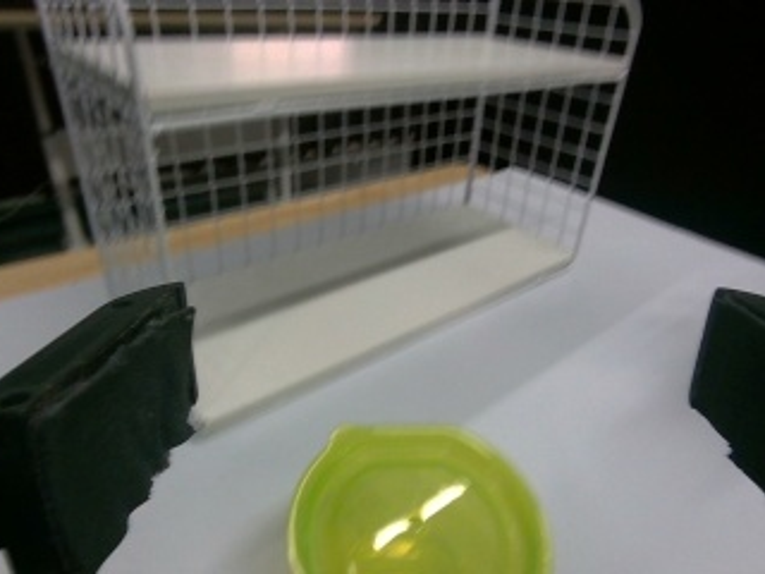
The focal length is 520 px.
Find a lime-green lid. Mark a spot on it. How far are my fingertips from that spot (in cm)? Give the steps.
Where the fingertips would meet: pixel (438, 321), depth ≈ 11.4 cm
Lime-green lid: pixel (414, 503), depth ≈ 22.0 cm
Ahead = object depth - fingertip depth = 22.0 - 11.4 = 10.6 cm
Right of the fingertips ≈ -0.1 cm
Down from the fingertips ≈ 8.4 cm
Straight-line distance = sqrt(ahead^2 + right^2 + down^2) = sqrt(10.6^2 + (-0.1)^2 + 8.4^2) = 13.5 cm
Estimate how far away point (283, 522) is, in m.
0.270
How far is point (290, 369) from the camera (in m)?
0.351
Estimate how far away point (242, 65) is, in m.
0.323
